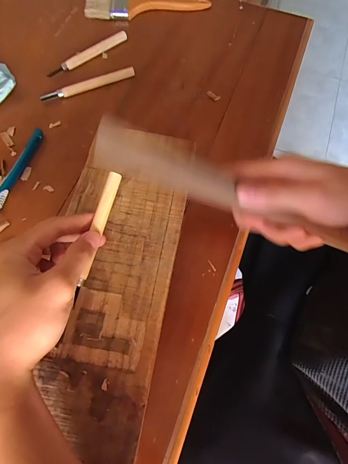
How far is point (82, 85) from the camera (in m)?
0.375
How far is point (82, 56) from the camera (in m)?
0.397
